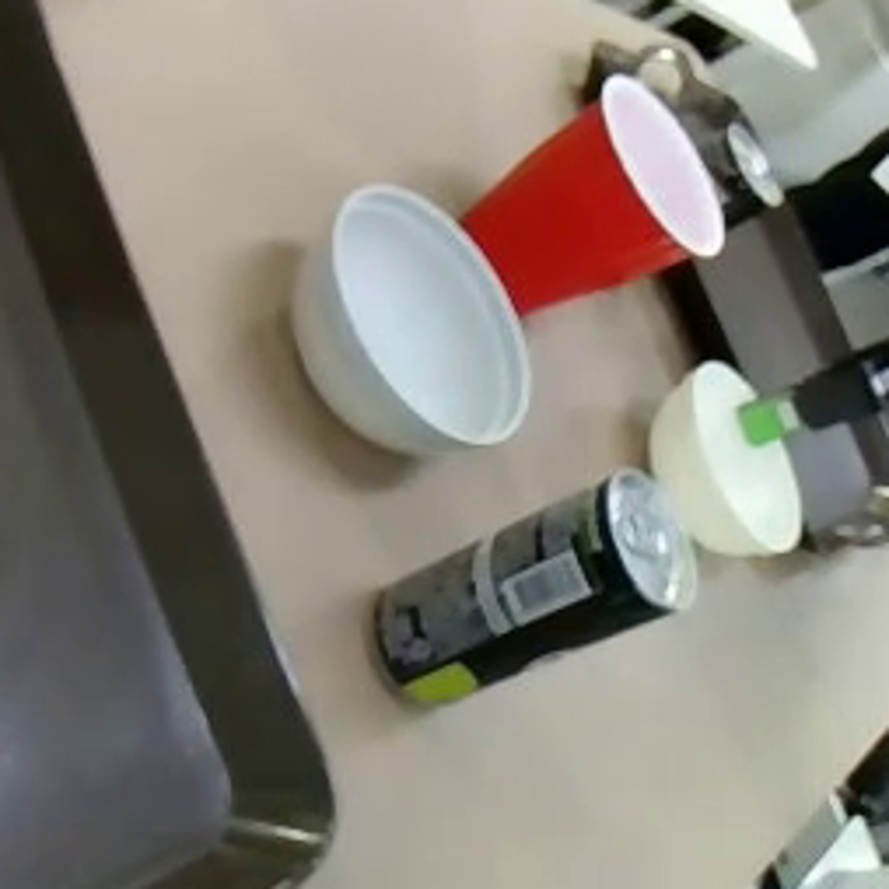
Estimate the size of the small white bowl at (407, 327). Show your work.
True span ≈ 10.8 cm
Edges: (332, 232), (490, 442)
Apparent span = √((490 − 332)² + (442 − 232)²) = 263 px
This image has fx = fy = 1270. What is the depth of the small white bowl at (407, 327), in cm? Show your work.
Distance from the camera = focal length × true span / apparent span = 1270 × 10.8 / 263 = 52.2 cm
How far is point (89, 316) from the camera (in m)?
0.403
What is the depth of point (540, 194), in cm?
57.2
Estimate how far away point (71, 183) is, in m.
0.395
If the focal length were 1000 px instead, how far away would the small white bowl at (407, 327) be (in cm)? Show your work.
Distance from the camera = focal length × true span / apparent span = 1000 × 10.8 / 263 = 41.1 cm
